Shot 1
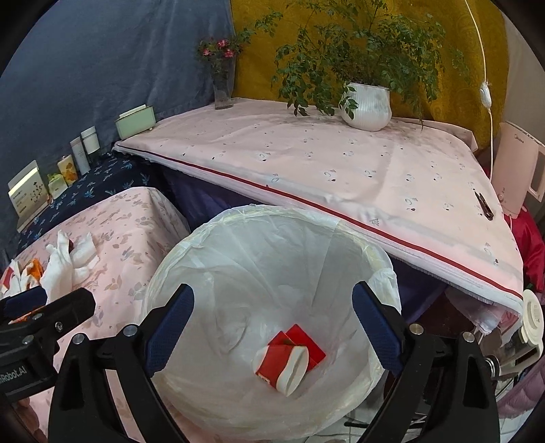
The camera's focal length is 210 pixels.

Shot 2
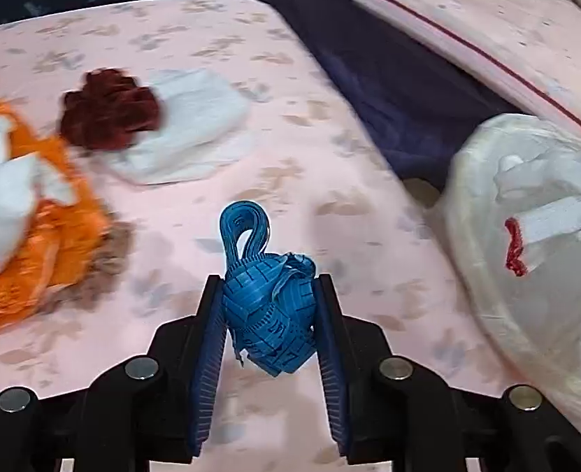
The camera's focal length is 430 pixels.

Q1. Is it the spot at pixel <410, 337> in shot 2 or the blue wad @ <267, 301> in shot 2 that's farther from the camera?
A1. the spot at pixel <410, 337> in shot 2

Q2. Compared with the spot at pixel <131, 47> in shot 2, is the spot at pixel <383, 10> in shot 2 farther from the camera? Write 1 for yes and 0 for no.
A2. 1

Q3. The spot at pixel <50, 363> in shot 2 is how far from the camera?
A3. roughly 0.186 m

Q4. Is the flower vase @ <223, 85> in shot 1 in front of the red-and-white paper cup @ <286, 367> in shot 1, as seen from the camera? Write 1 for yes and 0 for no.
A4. 0

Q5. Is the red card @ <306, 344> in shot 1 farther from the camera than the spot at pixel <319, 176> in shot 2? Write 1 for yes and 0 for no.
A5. 1

